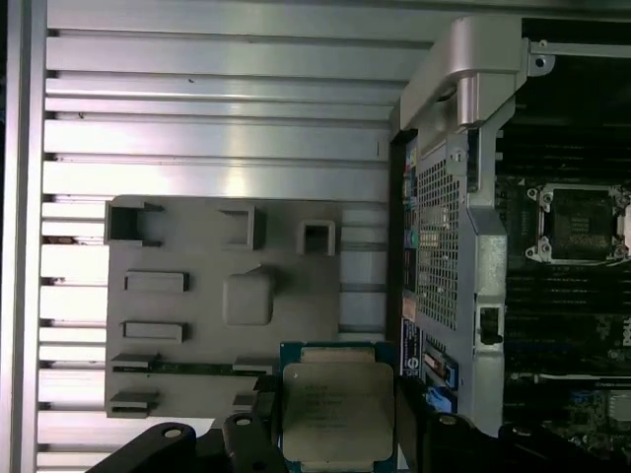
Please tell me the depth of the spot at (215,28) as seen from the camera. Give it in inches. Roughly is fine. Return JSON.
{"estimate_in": 15}

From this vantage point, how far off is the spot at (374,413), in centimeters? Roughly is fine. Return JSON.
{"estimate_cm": 14}

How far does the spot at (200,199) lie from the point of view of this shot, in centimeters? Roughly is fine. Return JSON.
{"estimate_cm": 37}

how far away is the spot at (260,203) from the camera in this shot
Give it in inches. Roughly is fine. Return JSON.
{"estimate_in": 15}

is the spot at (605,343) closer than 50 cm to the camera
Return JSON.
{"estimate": true}

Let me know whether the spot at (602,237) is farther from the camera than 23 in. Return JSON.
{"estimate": false}

